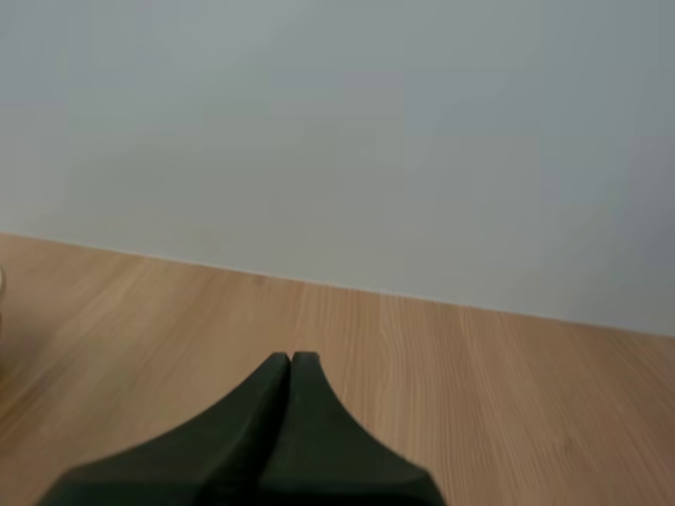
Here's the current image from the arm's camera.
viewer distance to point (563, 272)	40.9 centimetres
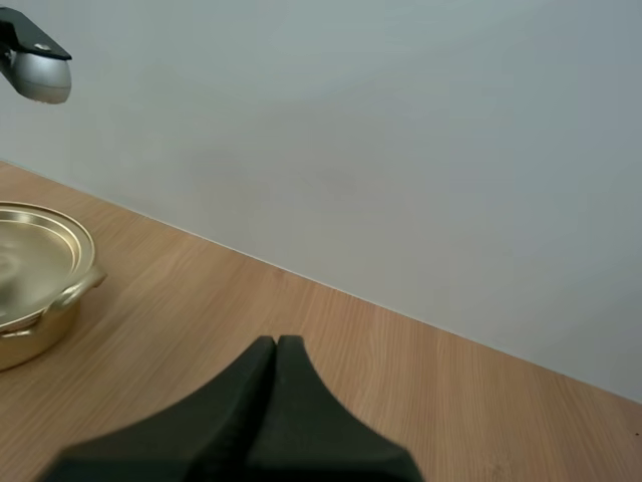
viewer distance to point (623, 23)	29.9 centimetres
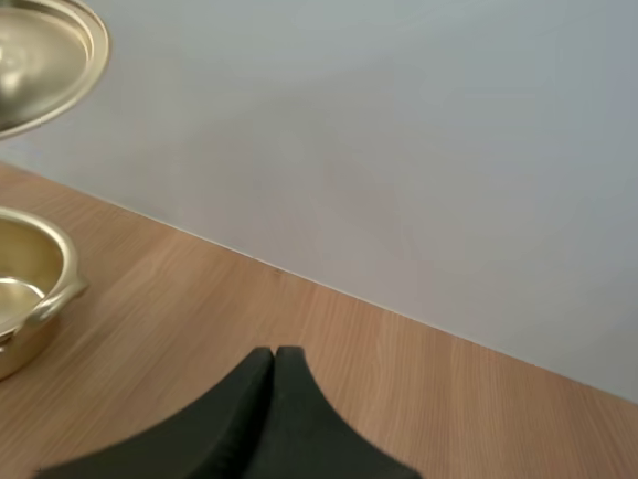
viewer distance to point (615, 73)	32.4 centimetres
